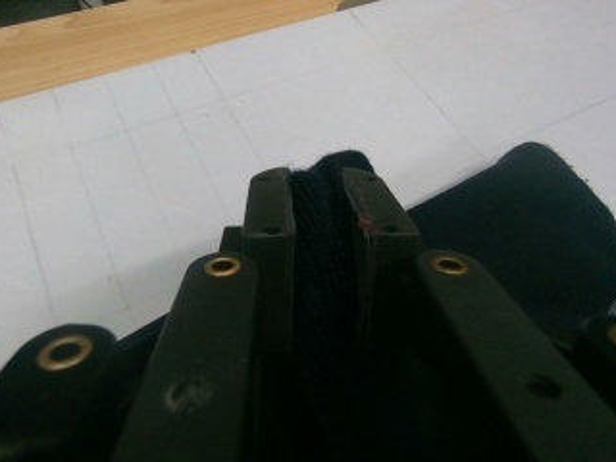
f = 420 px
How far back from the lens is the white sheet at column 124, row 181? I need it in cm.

21.5 cm.

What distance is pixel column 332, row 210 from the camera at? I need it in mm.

104 mm.

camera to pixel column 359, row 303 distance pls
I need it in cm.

9.3 cm.

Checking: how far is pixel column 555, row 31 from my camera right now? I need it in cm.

32.3 cm.

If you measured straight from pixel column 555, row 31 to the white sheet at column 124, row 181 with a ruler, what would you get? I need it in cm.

33.0 cm.

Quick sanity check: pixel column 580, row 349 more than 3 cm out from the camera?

Yes.

